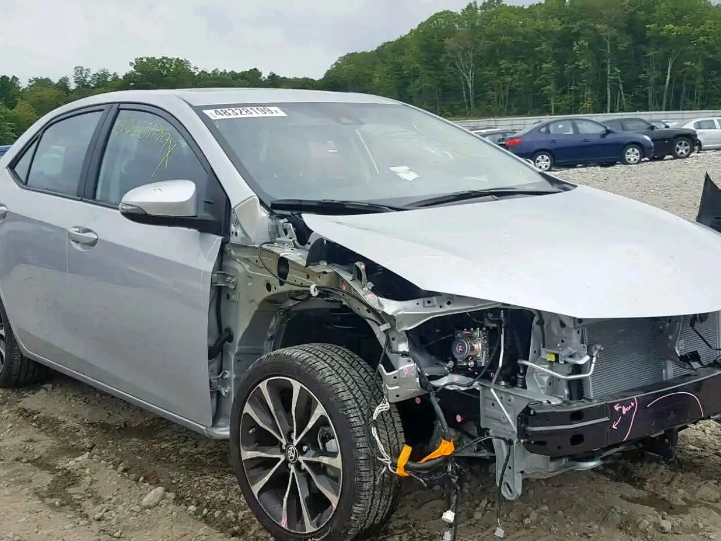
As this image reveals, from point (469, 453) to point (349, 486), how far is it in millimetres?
441

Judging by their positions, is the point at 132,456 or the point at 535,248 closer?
the point at 535,248

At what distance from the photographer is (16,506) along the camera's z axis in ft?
12.7

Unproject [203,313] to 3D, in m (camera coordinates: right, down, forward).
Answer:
(-0.65, 0.18, 3.54)

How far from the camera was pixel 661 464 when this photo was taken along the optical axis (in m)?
3.82

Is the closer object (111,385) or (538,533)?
(538,533)

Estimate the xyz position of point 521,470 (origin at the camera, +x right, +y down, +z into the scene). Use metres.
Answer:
(0.55, 0.68, 2.85)

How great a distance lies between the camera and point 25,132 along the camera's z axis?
544cm

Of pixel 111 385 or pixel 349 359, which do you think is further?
pixel 111 385

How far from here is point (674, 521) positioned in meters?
3.32

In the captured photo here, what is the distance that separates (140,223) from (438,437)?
1.66 m

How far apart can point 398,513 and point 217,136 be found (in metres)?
1.82

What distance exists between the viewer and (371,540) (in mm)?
3311

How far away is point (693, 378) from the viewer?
302cm

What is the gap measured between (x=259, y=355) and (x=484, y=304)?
3.94 feet

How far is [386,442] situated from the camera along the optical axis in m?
2.93

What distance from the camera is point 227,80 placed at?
4686 cm

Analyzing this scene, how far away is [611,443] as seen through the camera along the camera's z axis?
2.76 metres

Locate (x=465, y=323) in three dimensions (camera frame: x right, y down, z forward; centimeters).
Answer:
(37, 19, 300)

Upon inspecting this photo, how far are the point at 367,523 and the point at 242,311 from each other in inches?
40.1

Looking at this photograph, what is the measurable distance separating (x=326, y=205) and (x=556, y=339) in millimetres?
1127

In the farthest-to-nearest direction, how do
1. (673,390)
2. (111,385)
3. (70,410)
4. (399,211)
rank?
1. (70,410)
2. (111,385)
3. (399,211)
4. (673,390)

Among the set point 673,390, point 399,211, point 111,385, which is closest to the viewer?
point 673,390
